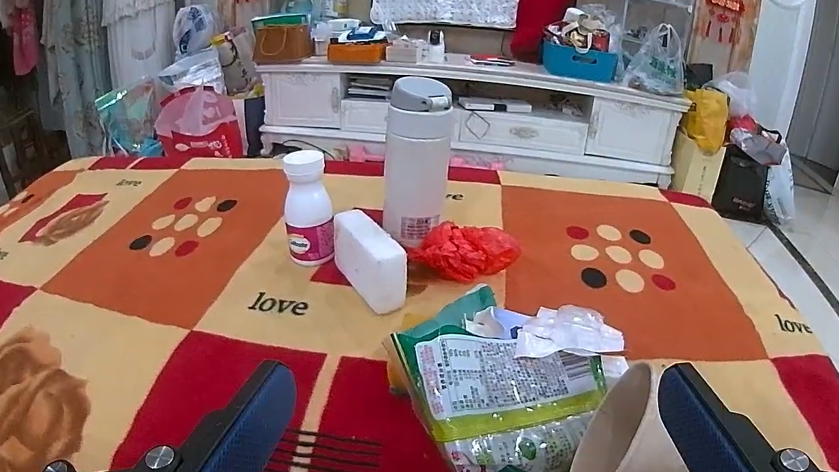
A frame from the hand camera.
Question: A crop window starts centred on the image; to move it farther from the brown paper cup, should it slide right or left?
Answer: Left.

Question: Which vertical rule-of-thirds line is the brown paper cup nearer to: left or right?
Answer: Right.

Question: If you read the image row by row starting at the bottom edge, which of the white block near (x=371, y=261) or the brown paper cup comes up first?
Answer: The brown paper cup.

